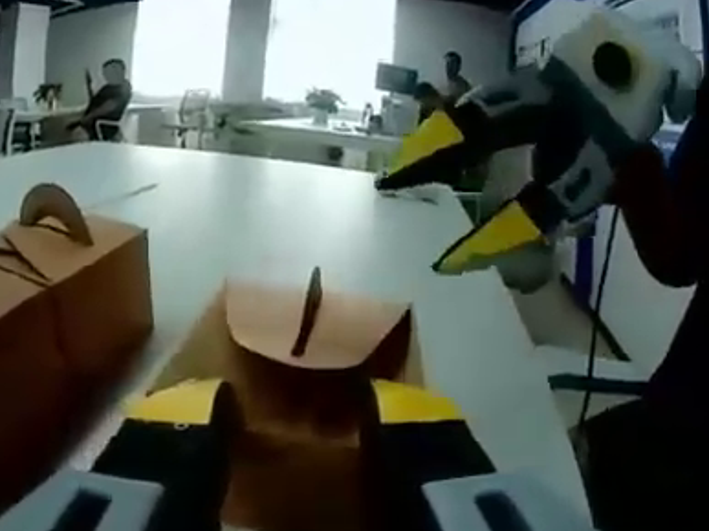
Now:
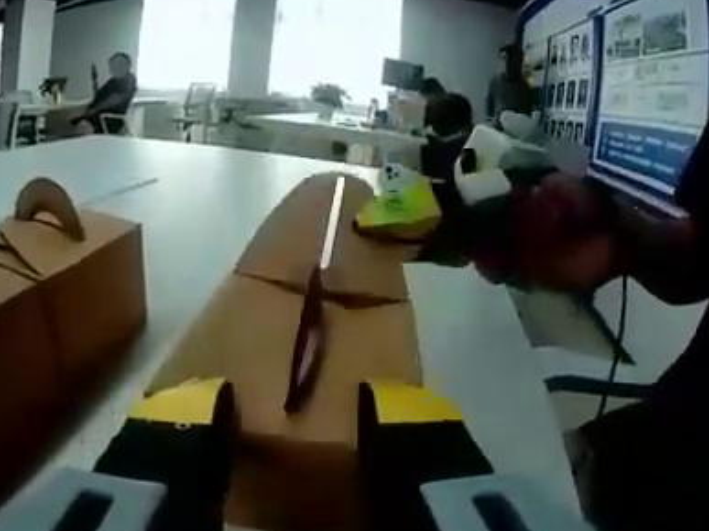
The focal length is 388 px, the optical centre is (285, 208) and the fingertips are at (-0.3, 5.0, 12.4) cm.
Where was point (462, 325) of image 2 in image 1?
[466, 327]
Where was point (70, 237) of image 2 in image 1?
[77, 242]
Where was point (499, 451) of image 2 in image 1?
[501, 450]
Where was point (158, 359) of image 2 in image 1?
[161, 364]
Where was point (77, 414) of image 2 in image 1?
[86, 421]
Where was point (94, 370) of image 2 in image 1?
[101, 377]
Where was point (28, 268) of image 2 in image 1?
[36, 273]
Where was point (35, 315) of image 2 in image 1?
[43, 322]
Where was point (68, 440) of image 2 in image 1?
[77, 447]
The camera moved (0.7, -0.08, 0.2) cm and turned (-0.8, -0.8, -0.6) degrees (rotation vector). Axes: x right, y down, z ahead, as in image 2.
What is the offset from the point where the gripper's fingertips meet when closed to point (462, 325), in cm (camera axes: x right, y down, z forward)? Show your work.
Match in image 1: (466, 327)
Lens distortion: too large to triangulate
Estimated depth ≈ 31.4 cm
Right of the camera ≈ 16.0 cm
Down from the camera ≈ 10.5 cm
From the fingertips = (right, down, depth) − fingertips = (16.0, 10.5, 31.4) − (-0.3, 5.0, 12.4) = (16.3, 5.5, 19.0) cm
Is that point where the fingertips would close? no
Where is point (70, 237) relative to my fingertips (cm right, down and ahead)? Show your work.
Match in image 1: (77, 242)
Lens distortion: too large to triangulate
Estimated depth ≈ 20.8 cm
Right of the camera ≈ -13.0 cm
Down from the camera ≈ 1.7 cm
From the fingertips = (right, down, depth) − fingertips = (-13.0, 1.7, 20.8) − (-0.3, 5.0, 12.4) = (-12.7, -3.3, 8.4) cm
Is that point where the fingertips would close? no
